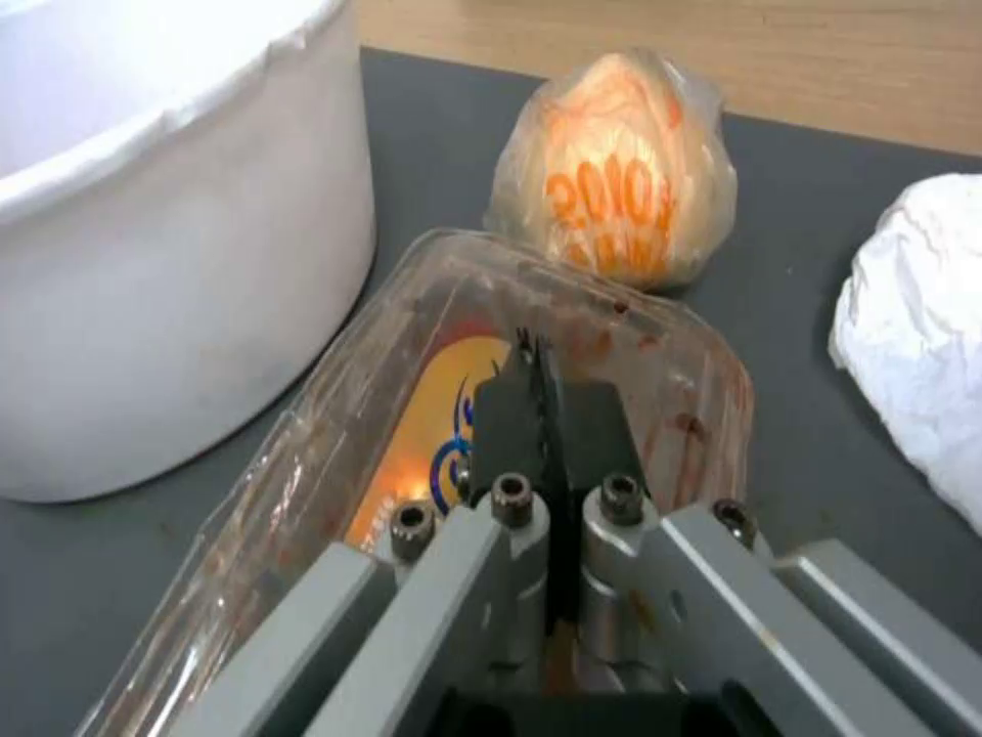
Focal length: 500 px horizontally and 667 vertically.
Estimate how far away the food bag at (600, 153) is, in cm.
17.5
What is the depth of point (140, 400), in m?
0.154
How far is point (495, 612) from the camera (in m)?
0.082
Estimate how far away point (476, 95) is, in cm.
32.8
